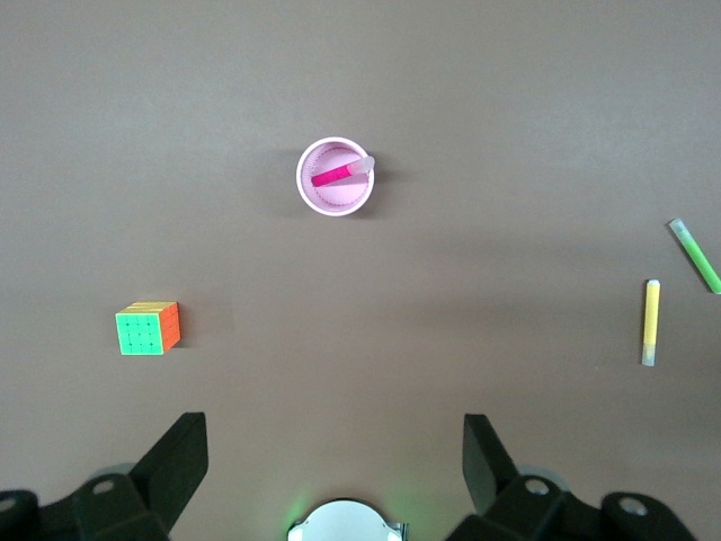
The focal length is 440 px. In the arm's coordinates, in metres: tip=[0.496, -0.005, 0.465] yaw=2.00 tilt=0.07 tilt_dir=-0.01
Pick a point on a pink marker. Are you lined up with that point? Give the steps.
Pink marker: pixel (362, 166)
Spot straight below the gripper: (366, 268)
Offset right in the picture ≈ -0.001 m
Offset up in the picture ≈ 0.133 m
Picture right, in the arm's axes = (cos(yaw), sin(yaw)) = (cos(2.00), sin(2.00)) = (-0.416, 0.909)
Picture up, in the arm's axes = (-sin(yaw), cos(yaw)) = (-0.909, -0.416)
Move = offset right × picture right + offset up × picture up = -0.001 × (-0.416, 0.909) + 0.133 × (-0.909, -0.416) = (-0.120, -0.056) m
Target = tip + move = (0.496, -0.005) + (-0.120, -0.056) = (0.376, -0.061) m
Distance to move = √((-0.120)² + (-0.056)²) = 0.132 m
Lined up (within 0.02 m)? 0.132 ≥ 0.02, so no
